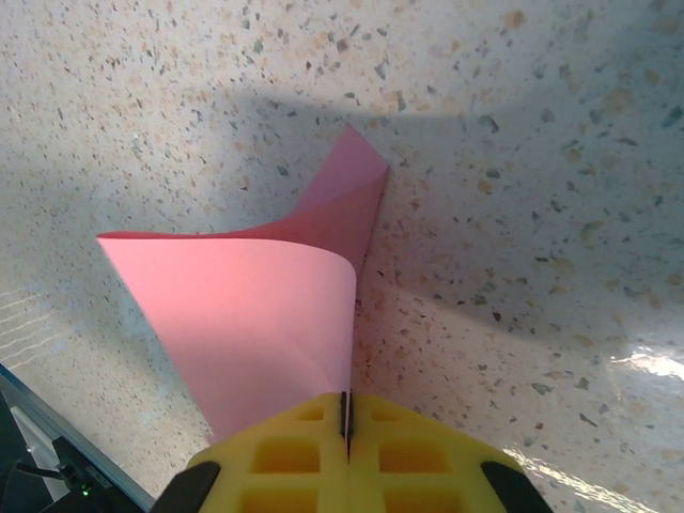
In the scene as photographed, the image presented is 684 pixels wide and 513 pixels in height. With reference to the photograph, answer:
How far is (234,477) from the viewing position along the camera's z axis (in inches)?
2.35

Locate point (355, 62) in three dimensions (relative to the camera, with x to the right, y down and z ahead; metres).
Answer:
(0.003, -0.049, 0.102)

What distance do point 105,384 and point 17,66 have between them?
0.216 m

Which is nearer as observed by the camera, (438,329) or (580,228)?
(580,228)

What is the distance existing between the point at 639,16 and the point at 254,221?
113 mm

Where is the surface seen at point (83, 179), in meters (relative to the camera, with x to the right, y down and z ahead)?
(-0.132, -0.042, 0.211)

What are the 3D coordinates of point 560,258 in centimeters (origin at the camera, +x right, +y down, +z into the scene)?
(4.7, -0.1, 9.0)

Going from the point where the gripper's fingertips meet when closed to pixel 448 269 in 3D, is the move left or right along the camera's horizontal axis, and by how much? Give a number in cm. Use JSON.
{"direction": "right", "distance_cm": 2.5}

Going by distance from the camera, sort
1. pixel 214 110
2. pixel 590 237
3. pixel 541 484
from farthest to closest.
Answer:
pixel 214 110
pixel 541 484
pixel 590 237

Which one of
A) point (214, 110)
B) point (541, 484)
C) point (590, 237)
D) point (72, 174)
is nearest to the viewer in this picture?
point (590, 237)

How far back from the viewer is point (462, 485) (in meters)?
0.057

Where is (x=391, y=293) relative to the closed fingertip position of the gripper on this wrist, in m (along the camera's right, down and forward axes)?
(0.012, -0.025, 0.028)

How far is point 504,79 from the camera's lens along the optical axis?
3.31 inches

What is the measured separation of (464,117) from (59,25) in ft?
0.591

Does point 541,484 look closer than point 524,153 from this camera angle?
No

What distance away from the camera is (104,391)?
1.040ft

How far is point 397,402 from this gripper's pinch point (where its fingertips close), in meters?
0.047

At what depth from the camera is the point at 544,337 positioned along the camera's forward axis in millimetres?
98

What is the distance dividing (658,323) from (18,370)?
2.027 feet

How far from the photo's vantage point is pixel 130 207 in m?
0.192

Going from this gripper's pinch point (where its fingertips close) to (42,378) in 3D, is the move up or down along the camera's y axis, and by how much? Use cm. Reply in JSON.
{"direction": "down", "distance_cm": 8.8}

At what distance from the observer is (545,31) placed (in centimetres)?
7.7

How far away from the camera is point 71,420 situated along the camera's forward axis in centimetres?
42.0

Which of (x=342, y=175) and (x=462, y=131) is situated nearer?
(x=462, y=131)

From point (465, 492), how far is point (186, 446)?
0.245 metres

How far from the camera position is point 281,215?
13.6 centimetres

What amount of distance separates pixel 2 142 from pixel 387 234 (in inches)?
10.84
